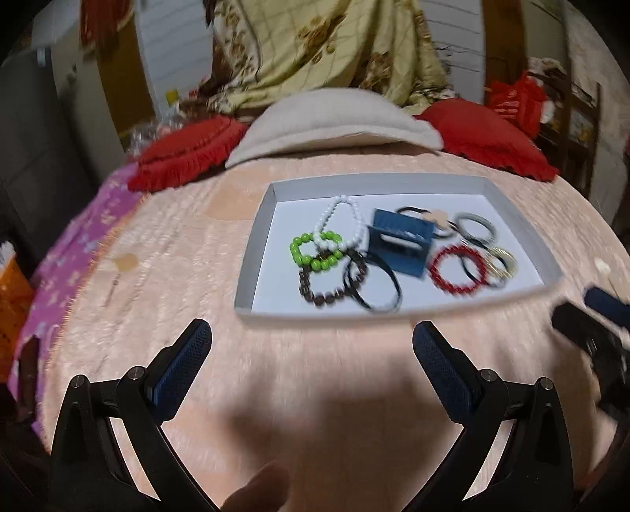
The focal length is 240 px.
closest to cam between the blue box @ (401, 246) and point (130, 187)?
blue box @ (401, 246)

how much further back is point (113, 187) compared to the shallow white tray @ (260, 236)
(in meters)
0.280

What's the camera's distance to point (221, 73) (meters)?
0.744

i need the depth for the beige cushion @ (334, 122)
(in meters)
0.404

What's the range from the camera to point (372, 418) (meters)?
0.139

